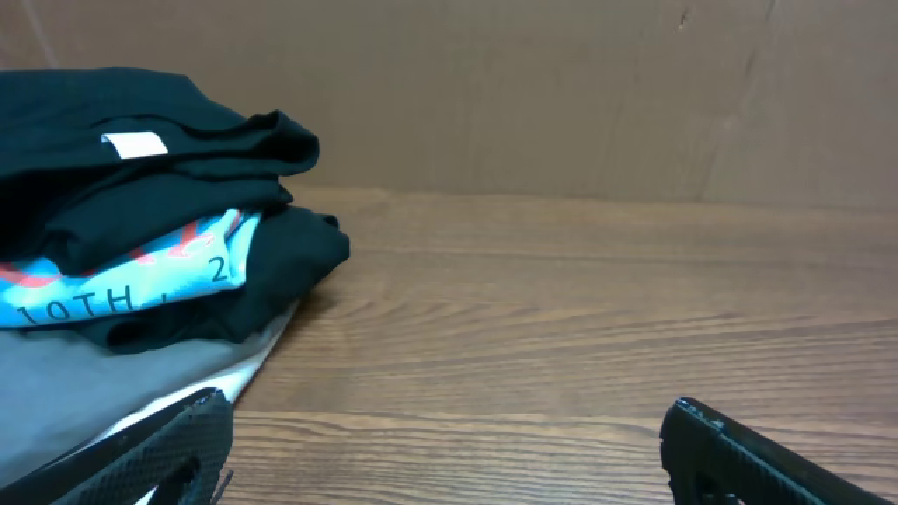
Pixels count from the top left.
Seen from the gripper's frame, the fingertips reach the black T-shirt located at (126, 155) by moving nineteen centimetres left, one centimetre up and nineteen centimetres forward.
